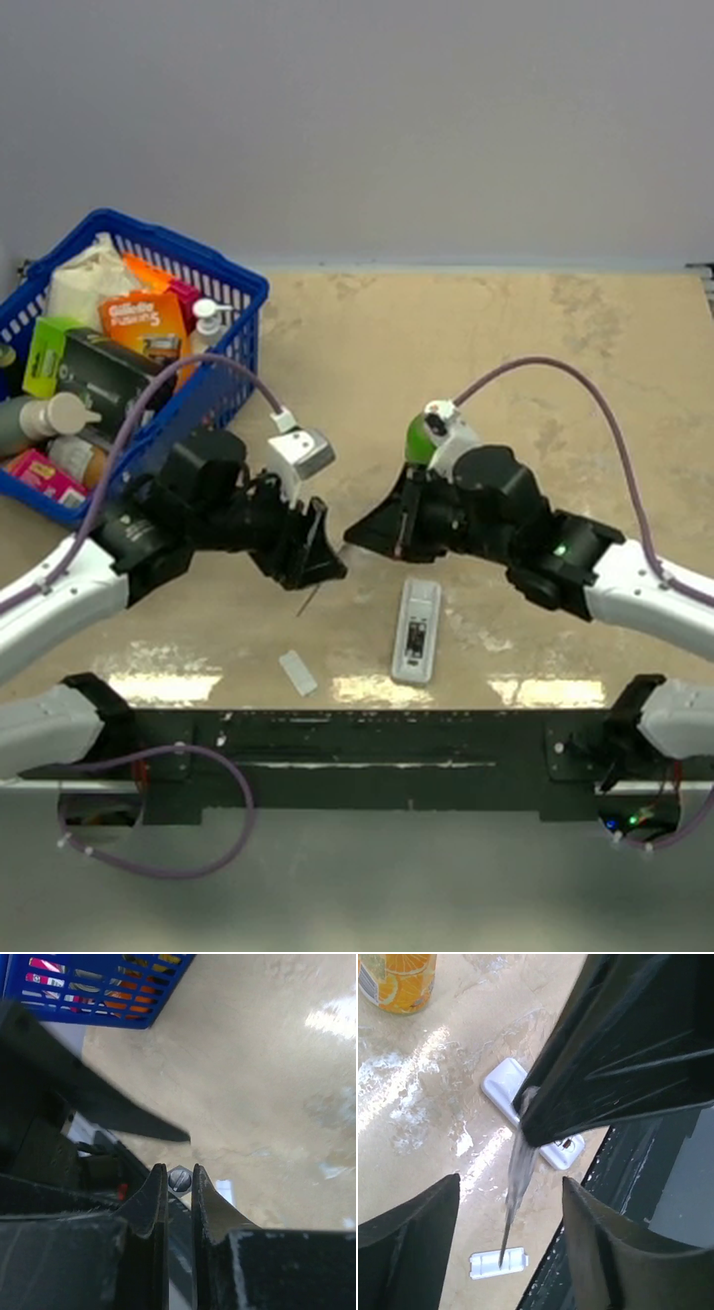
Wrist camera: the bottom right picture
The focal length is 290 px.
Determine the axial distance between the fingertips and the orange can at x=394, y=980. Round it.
The orange can at x=394, y=980: 15 cm.
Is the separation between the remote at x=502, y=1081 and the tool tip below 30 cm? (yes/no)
Yes
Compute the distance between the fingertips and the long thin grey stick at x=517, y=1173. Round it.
I'd put it at 1 cm.
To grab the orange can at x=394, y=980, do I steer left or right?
From what I can see, left.
